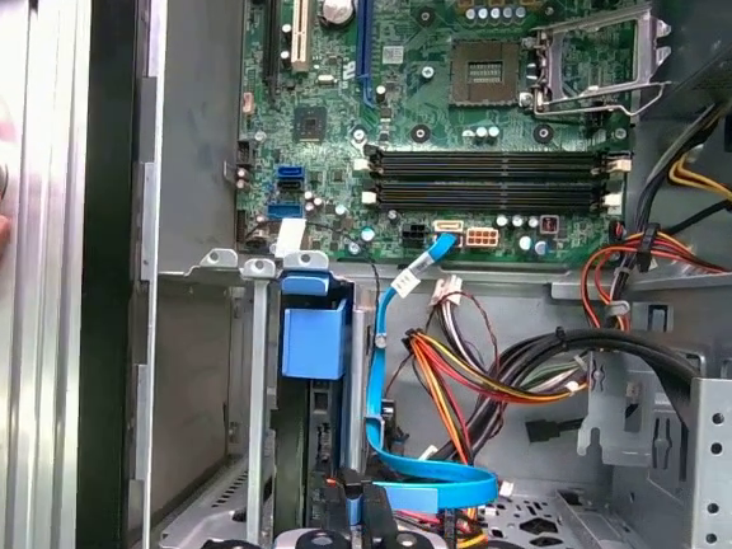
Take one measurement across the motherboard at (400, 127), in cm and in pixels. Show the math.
Actual span ~ 24.3 cm
Edge pixels: (241, 123), (632, 135)
Span in the image = sqrt((632 - 241)**2 + (135 - 123)**2) = 391 px
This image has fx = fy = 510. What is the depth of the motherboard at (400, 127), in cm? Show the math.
Depth = focal length * actual span / span in the image = 510 * 24.3 / 391 = 31.7 cm
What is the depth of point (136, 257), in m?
0.189
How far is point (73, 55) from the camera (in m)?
0.372
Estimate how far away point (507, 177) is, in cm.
30.6
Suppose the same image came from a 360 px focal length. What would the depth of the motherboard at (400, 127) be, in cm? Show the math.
Depth = focal length * actual span / span in the image = 360 * 24.3 / 391 = 22.4 cm
